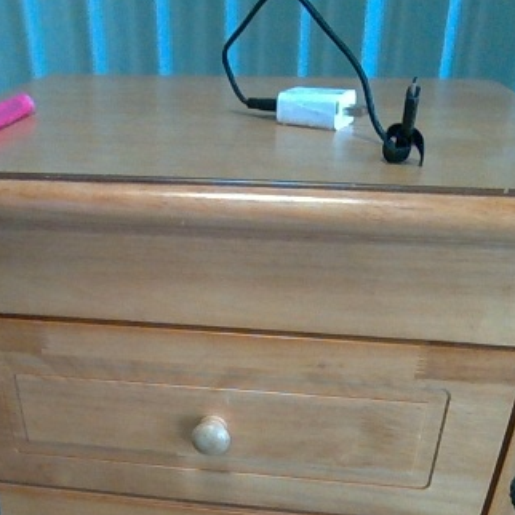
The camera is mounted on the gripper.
How far away along the pointing direction is the drawer seen at 83,419 from the gripper fingertips? A rough figure will do. Answer in a sentence.
Answer: The drawer seen at 83,419 lies ahead of the gripper tips, along the gripper axis, by 0.28 m.
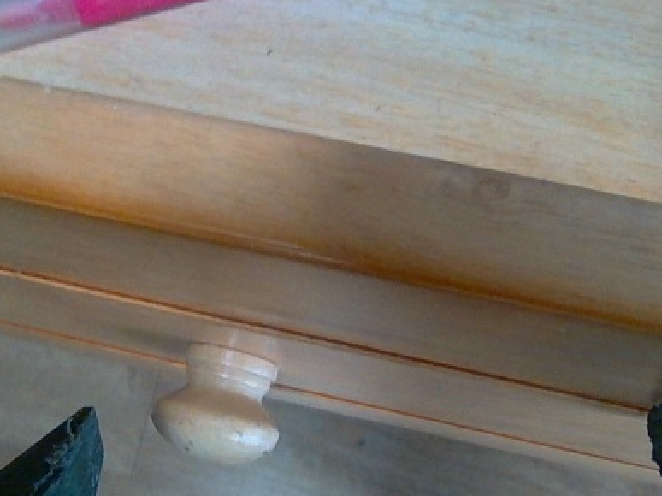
How far away along the pointing direction is the round knob seen at 218,407 from the gripper fingertips? A rough figure will do. Answer in a sentence.
Answer: The round knob seen at 218,407 lies ahead of the gripper tips, along the gripper axis, by 0.01 m.
